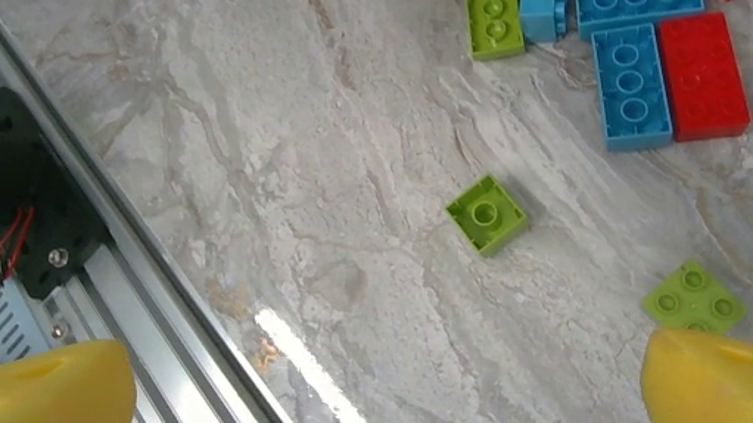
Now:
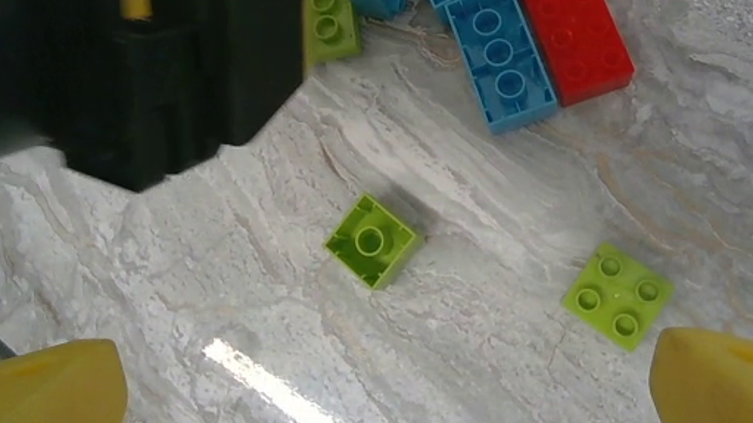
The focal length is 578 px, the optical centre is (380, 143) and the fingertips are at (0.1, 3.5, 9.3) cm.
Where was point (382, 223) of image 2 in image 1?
[498, 201]
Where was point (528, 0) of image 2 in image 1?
[666, 44]
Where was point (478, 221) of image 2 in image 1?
[579, 222]
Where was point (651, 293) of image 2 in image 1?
[725, 310]
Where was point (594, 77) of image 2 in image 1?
[711, 119]
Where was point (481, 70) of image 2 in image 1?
[610, 93]
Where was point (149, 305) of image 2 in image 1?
[278, 229]
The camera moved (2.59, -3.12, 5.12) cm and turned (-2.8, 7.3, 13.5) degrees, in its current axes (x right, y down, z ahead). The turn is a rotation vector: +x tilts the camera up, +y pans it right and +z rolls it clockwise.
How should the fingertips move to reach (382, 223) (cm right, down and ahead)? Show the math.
In image 1: (498, 201)
Lens distortion: small
Without the rotation = (498, 201) rotated by (2.8, -7.3, -13.5) degrees = (430, 152)
Disparity in y = 152 - 223 = -71 px
Pixels from centre = 152 - 143 = 9 px
Depth = (focal length × move down - pixels from centre × move ahead) / disparity = (578 × (-3.12) - 9 × 5.12) / (-71) = (-1803.36 - 46.08) / (-71) = -1849.44 / (-71) = 26.0 cm
Right of the camera = (x - centre x) × depth / focal length = (382 - 380) × 26.0 / 578 = 0.1 cm
Down from the camera = (y - centre y) × depth / focal length = (223 - 143) × 26.0 / 578 = 3.6 cm
Offset = (right, down, depth) - fingertips = (0.1, 3.6, 26.0) - (0.1, 3.5, 9.3) = (0.0, 0.1, 16.7) cm
Between the fingers? no
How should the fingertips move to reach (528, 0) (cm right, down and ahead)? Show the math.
In image 1: (666, 44)
Lens distortion: small
Without the rotation = (666, 44) rotated by (2.8, -7.3, -13.5) degrees = (550, -33)
Disparity in y = -33 - 0 = -33 px
Pixels from centre = -33 - 143 = -176 px
Depth = (focal length × move down - pixels from centre × move ahead) / disparity = (578 × (-3.12) - (-176) × 5.12) / (-33) = (-1803.36 - (-901.12)) / (-33) = -902.24 / (-33) = 27.3 cm
Right of the camera = (x - centre x) × depth / focal length = (528 - 380) × 27.3 / 578 = 7.0 cm
Down from the camera = (y - centre y) × depth / focal length = (0 - 143) × 27.3 / 578 = -6.8 cm
Offset = (right, down, depth) - fingertips = (7.0, -6.8, 27.3) - (0.1, 3.5, 9.3) = (6.9, -10.3, 18.0) cm
Between the fingers? no
